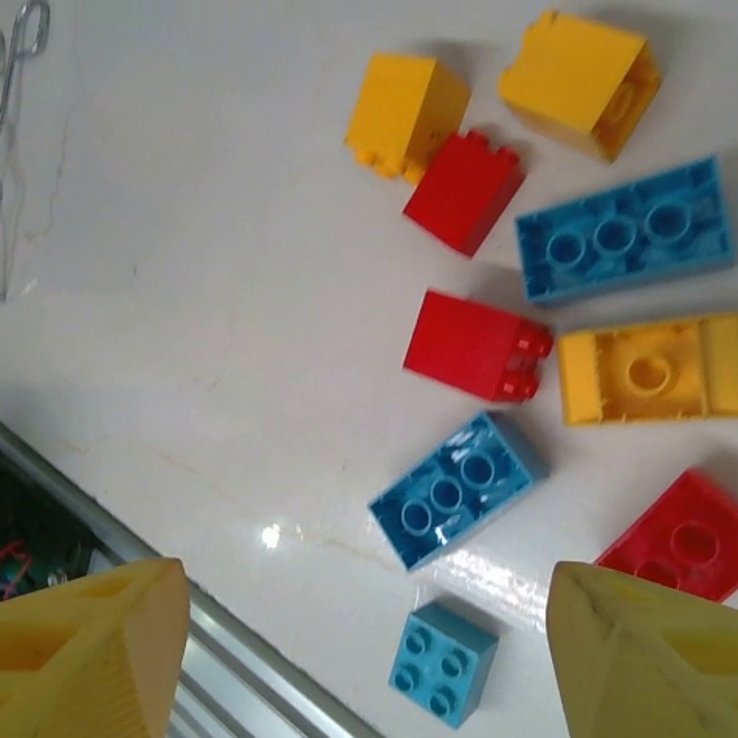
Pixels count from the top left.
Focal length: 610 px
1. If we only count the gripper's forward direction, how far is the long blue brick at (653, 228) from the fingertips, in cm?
12.6
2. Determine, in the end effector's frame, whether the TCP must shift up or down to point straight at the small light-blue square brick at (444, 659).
down
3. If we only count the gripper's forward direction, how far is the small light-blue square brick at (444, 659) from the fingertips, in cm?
8.5
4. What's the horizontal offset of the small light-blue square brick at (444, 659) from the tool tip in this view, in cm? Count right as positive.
2.9
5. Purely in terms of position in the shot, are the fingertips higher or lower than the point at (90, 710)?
higher
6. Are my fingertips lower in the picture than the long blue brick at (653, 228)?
yes
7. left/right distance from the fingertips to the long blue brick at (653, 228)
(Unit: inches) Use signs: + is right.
3.6
